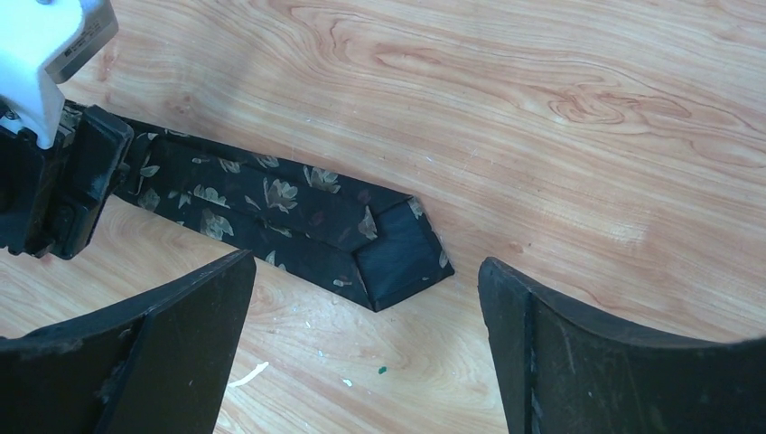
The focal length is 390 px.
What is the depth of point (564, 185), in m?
0.246
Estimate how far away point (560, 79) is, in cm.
25.6
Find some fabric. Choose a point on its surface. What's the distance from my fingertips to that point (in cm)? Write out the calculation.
Where the fingertips would meet: at (363, 261), depth ≈ 14.9 cm
Fabric: at (339, 230), depth ≈ 25.5 cm
Forward = object depth − fingertip depth = 25.5 − 14.9 = 10.6 cm
Right of the fingertips ≈ -2.0 cm
Down from the fingertips ≈ -0.8 cm
Total distance = √(forward² + right² + down²) = √(10.6² + (-2.0)² + (-0.8)²) = 10.8 cm
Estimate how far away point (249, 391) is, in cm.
26.8
